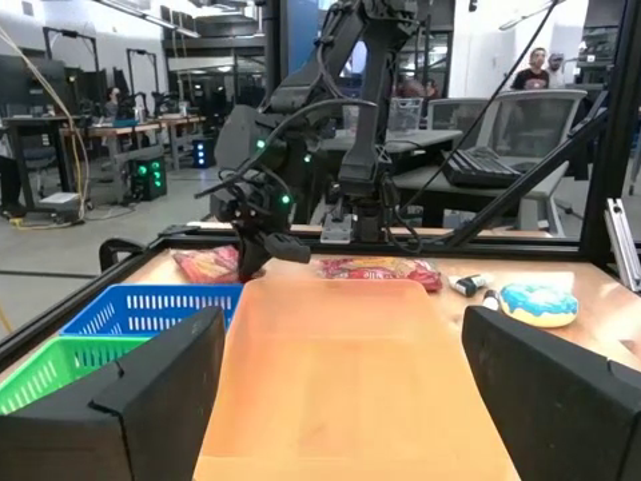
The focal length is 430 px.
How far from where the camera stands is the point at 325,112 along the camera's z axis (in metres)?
0.536

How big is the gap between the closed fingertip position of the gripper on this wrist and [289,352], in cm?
35.9

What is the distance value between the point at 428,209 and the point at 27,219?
428.5 centimetres

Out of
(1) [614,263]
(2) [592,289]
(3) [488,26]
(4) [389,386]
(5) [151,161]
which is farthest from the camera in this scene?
(5) [151,161]

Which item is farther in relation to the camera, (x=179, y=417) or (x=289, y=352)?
(x=289, y=352)

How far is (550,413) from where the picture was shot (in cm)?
7.6

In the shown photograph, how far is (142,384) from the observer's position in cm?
6.6

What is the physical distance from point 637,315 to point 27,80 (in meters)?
4.387

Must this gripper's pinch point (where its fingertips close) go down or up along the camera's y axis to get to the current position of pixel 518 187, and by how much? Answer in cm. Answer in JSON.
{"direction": "up", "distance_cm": 10.5}

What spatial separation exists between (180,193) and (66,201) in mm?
1353

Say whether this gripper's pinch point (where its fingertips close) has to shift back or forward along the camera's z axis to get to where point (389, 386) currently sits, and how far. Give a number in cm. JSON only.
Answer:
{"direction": "forward", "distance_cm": 29.1}

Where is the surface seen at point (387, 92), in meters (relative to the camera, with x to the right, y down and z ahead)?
(0.105, -0.231, 0.685)

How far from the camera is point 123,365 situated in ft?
0.236

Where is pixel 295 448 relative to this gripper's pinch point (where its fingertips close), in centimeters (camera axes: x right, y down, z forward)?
(-2.5, 13.8, 21.6)

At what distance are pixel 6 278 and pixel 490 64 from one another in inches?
151.97

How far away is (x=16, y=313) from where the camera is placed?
2.256 m

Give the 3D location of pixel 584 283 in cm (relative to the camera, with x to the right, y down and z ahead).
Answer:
(37.8, 6.3, 63.3)

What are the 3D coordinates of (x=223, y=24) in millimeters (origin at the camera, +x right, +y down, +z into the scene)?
(-1127, -2501, 4974)

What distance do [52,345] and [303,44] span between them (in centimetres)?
93.9

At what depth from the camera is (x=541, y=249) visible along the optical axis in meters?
0.733

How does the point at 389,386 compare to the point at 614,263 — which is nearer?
the point at 389,386

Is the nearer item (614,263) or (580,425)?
(580,425)

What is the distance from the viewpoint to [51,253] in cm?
317.8

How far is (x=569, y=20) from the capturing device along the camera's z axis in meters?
3.686

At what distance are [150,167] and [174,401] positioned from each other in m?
4.882

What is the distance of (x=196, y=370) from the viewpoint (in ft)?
0.278

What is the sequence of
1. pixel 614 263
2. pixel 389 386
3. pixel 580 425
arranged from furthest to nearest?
pixel 614 263 > pixel 389 386 > pixel 580 425
